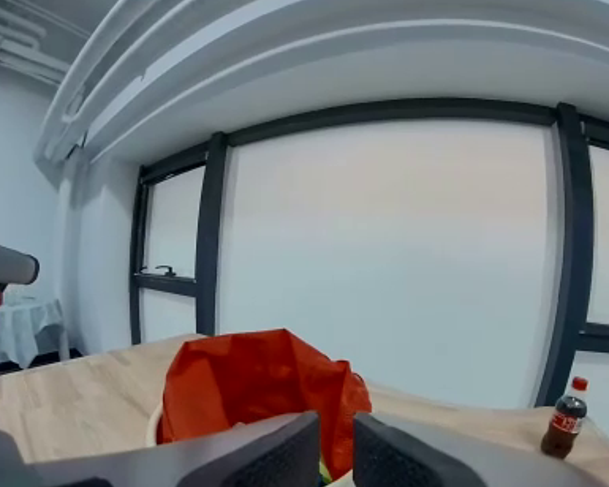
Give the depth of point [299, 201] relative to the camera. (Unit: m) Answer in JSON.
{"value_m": 1.156}

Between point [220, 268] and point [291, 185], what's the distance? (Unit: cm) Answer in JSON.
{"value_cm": 60.9}

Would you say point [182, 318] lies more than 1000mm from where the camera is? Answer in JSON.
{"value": true}

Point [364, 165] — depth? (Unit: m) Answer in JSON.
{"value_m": 1.029}

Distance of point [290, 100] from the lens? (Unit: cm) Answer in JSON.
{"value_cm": 105.5}

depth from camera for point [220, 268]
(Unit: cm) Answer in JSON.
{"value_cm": 135.2}

